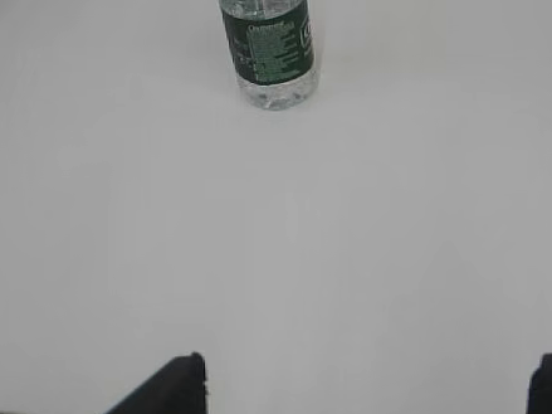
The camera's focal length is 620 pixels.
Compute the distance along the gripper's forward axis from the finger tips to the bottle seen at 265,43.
33.5 cm more.
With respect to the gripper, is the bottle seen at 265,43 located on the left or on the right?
Left for the bottle seen at 265,43.
